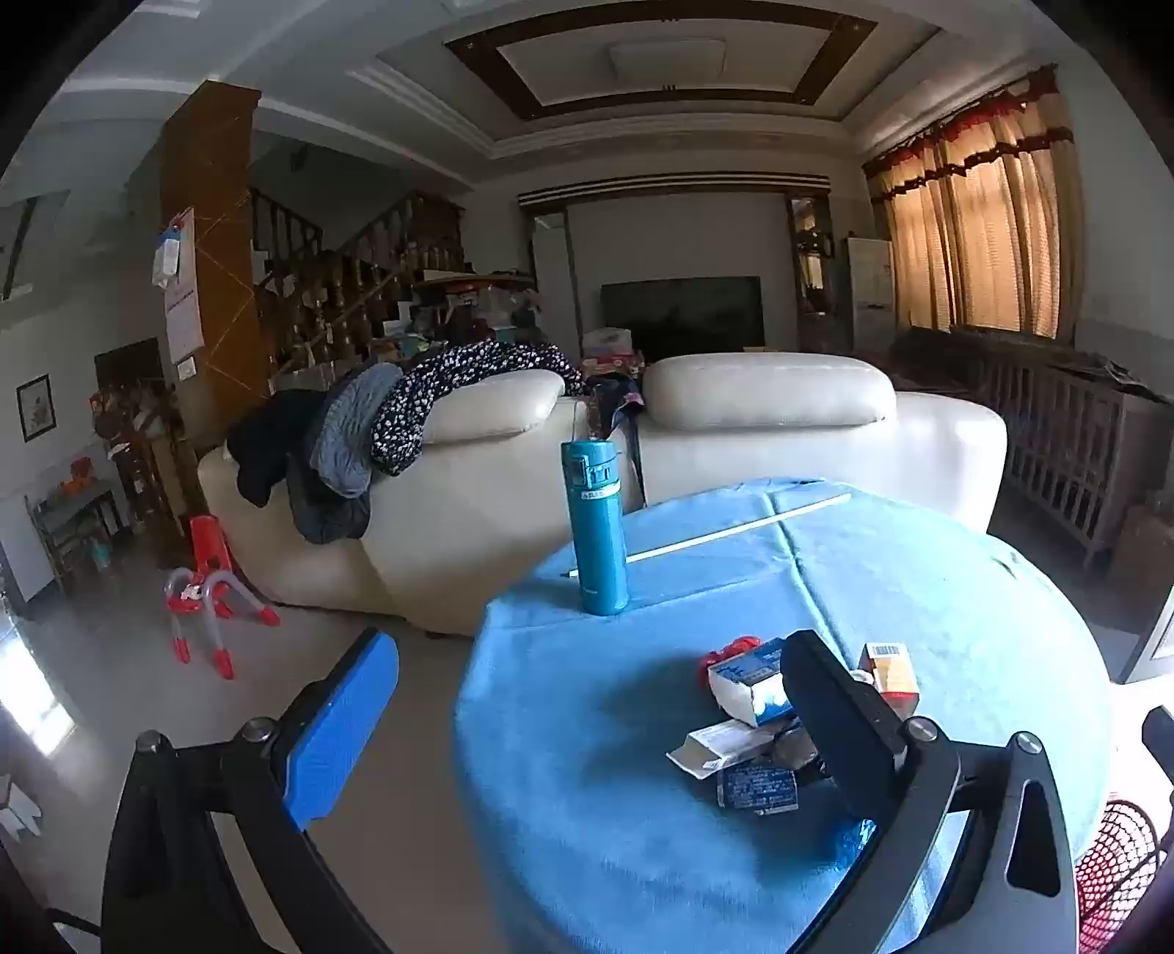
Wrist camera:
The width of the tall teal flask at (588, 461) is 5.8 centimeters.
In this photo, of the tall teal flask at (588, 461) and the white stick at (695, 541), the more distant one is the white stick.
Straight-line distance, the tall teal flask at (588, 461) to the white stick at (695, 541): 30.0 centimeters.
